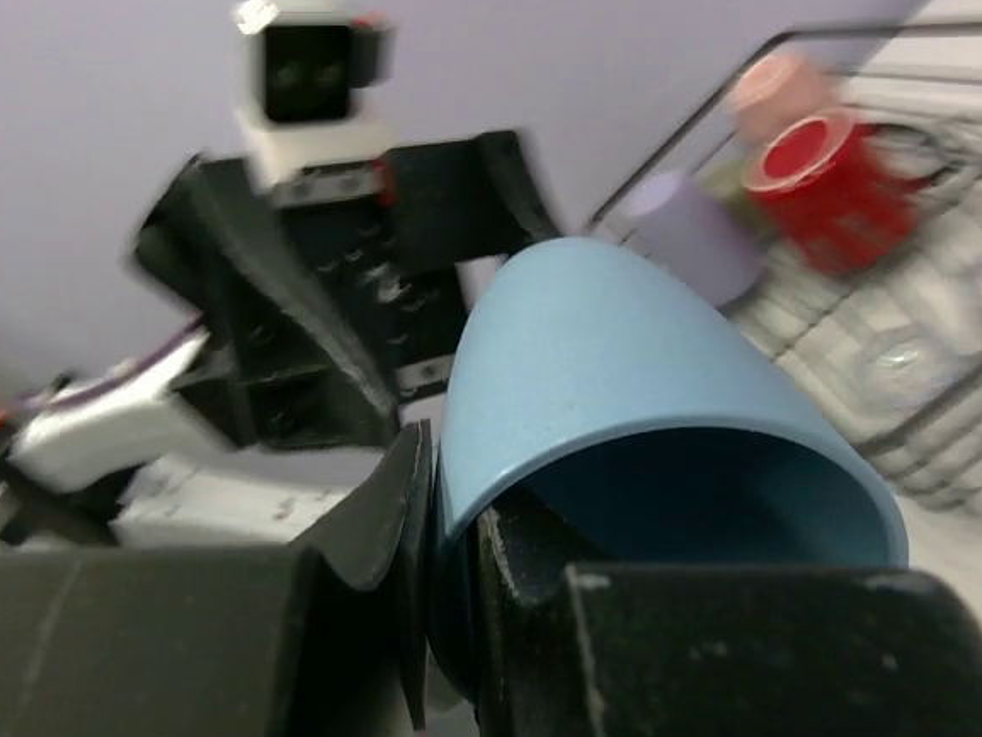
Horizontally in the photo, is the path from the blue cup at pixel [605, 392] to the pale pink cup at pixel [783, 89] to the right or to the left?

right

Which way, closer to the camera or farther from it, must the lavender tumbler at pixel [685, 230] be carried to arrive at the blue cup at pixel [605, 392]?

closer

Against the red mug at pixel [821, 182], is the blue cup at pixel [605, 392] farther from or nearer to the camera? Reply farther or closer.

closer

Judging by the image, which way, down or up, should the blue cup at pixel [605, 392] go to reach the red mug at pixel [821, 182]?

up

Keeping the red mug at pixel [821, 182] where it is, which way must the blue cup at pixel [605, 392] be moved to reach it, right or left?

right

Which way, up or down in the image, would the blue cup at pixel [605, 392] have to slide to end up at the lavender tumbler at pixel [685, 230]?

up

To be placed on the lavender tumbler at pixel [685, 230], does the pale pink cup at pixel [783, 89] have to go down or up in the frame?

down

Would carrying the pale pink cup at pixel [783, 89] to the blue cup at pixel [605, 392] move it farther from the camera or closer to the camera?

closer

